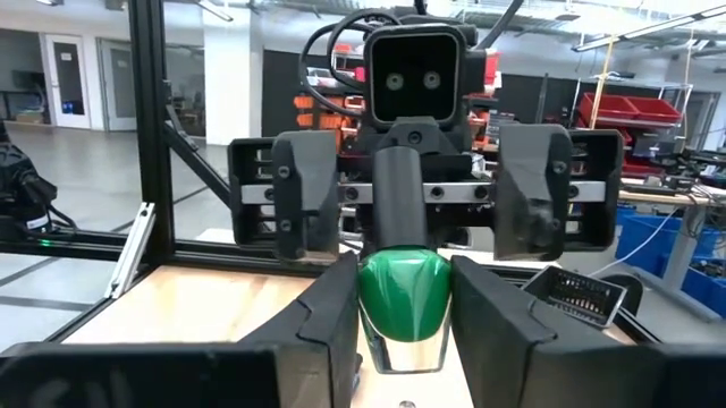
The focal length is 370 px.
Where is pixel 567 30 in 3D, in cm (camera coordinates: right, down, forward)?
(238.2, -206.7, 426.1)

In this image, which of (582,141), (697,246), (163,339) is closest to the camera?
(582,141)

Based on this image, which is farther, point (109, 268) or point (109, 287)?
point (109, 268)

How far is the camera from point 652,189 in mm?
2150

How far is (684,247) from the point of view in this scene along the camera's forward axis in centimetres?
243.4

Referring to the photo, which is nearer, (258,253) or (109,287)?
(109,287)

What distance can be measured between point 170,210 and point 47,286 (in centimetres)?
19.3

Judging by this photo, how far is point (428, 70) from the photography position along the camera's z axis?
18.9 centimetres

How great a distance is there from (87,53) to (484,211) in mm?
5526

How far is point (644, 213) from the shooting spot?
9.833 ft

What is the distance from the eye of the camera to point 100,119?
445.7cm

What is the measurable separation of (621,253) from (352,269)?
3.647m

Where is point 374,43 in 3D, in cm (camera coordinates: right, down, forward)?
(0.5, -8.2, 18.5)

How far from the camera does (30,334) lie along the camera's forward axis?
16.61 inches

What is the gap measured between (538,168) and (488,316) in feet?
0.328

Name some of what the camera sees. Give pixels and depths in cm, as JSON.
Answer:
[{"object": "green nail polish bottle", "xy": [404, 297], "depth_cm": 9.3}]

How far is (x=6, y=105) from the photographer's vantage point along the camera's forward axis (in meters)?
4.248

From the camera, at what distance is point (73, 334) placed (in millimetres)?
427
